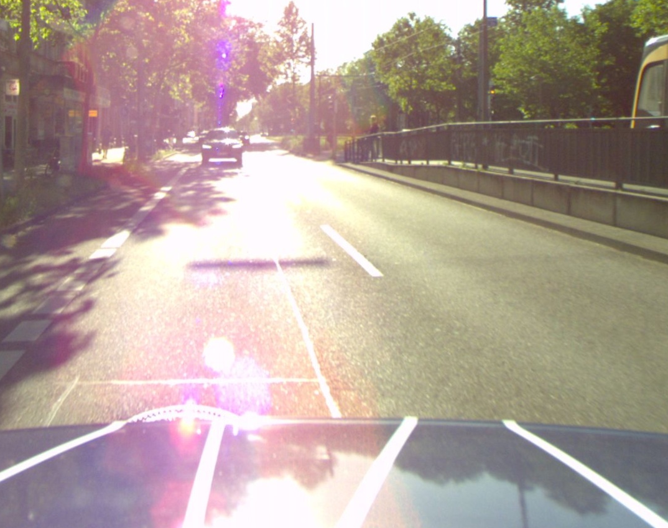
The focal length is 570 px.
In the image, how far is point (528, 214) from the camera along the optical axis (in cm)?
1003

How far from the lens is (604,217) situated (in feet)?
27.6

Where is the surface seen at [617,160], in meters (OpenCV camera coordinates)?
(3.60, -1.44, 8.20)

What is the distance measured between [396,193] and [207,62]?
926 inches

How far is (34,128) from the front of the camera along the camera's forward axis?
26134mm

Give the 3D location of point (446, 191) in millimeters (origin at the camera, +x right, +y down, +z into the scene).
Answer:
(2361, -1692, 13304)

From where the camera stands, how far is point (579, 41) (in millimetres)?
46709

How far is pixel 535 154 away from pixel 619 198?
7.22ft

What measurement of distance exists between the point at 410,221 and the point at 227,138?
18423 mm

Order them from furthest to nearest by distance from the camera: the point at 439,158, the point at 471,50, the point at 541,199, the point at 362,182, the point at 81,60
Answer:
the point at 471,50
the point at 81,60
the point at 362,182
the point at 439,158
the point at 541,199

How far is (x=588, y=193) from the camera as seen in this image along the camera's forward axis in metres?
8.88

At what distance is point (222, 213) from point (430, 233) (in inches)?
158

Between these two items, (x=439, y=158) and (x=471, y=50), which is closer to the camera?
(x=439, y=158)

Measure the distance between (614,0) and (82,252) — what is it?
67757 millimetres

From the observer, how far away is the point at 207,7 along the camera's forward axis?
100.0 feet

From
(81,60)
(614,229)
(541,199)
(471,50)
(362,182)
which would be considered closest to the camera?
(614,229)

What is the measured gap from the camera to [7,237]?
314 inches

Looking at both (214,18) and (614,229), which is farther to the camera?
(214,18)

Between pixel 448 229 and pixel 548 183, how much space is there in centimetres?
222

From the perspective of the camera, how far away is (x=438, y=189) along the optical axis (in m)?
13.4

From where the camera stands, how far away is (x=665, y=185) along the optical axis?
7617mm

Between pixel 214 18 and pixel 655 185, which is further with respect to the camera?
pixel 214 18

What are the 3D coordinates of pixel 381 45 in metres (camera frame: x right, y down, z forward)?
(4.19, -19.82, 50.58)
